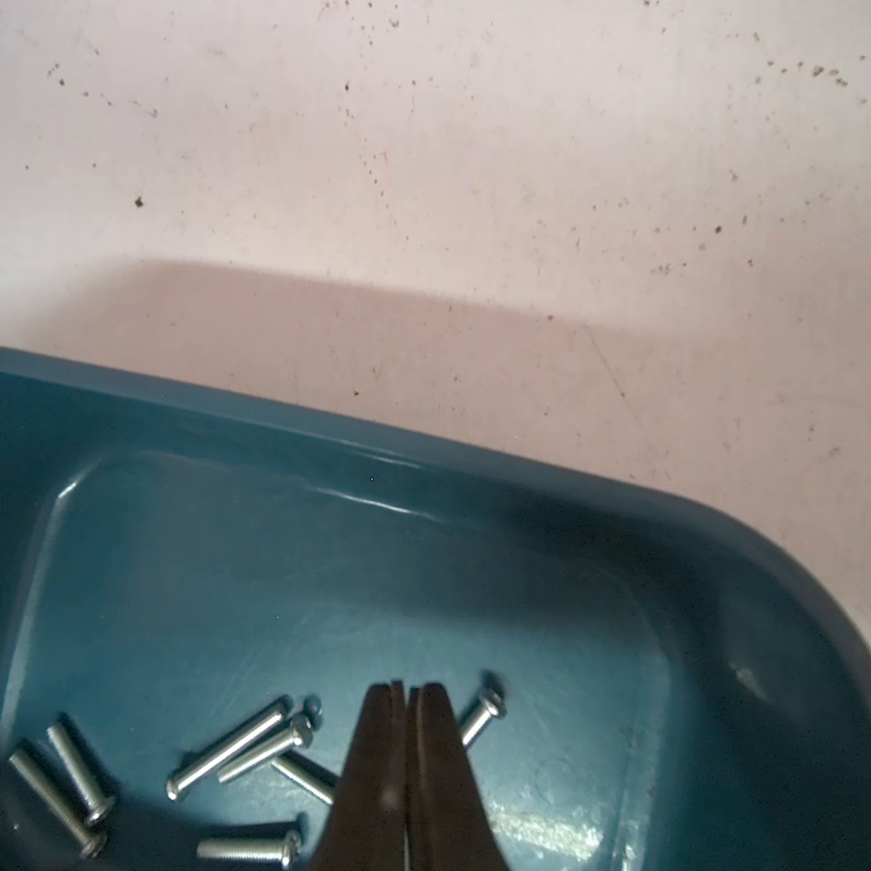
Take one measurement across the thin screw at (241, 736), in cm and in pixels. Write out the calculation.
Actual size ≈ 4.9 cm
Endpoints: (167, 793), (289, 701)
Size in the image = √((289 − 167)² + (793 − 701)²) = 153 px
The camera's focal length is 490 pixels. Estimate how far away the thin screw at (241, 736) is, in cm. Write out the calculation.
Distance from the camera = focal length × actual size / size in the image = 490 × 4.9 / 153 = 15.7 cm
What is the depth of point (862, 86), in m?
0.166
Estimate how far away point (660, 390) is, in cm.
16.1
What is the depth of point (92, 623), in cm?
17.0
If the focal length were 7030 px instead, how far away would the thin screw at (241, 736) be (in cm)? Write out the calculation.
Distance from the camera = focal length × actual size / size in the image = 7030 × 4.9 / 153 = 225.1 cm
